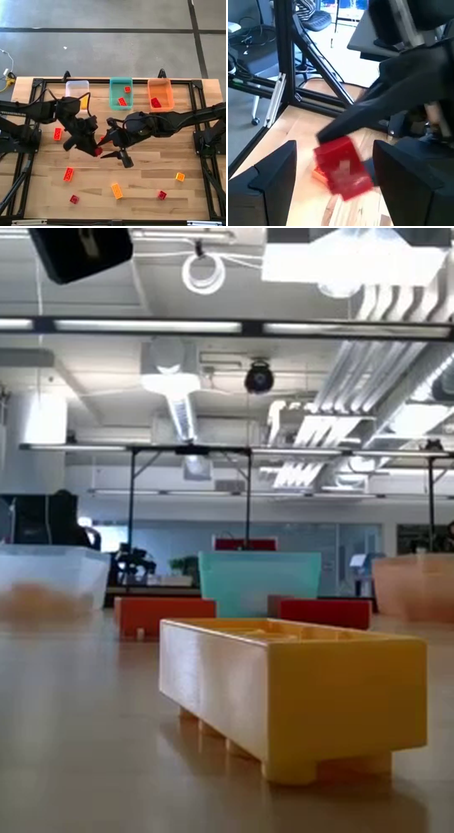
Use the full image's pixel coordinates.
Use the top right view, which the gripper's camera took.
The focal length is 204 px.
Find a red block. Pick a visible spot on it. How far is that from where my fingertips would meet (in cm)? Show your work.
Where the fingertips would meet: pixel (338, 148), depth: about 10.9 cm
Red block: pixel (342, 166), depth: about 10.9 cm
Forward = object depth - fingertip depth = 10.9 - 10.9 = 0.0 cm
Right of the fingertips: about 0.2 cm
Down from the fingertips: about 1.0 cm
Distance = sqrt(forward^2 + right^2 + down^2) = sqrt(0.0^2 + 0.2^2 + 1.0^2) = 1.0 cm
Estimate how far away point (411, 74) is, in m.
0.120
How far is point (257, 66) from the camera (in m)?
1.427
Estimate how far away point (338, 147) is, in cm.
10.9
